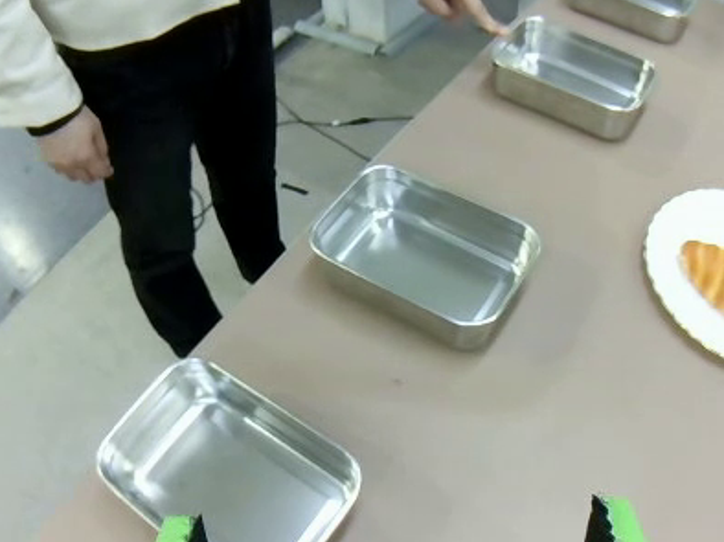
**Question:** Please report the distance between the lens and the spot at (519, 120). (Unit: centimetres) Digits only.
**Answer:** 75.4

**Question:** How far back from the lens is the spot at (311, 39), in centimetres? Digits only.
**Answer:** 246.0

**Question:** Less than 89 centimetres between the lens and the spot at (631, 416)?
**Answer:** Yes.

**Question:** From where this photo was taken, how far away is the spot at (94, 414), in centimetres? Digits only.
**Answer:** 156.7

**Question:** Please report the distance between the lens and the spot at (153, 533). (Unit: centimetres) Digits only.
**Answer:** 48.3

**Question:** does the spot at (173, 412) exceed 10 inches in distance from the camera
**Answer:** Yes.

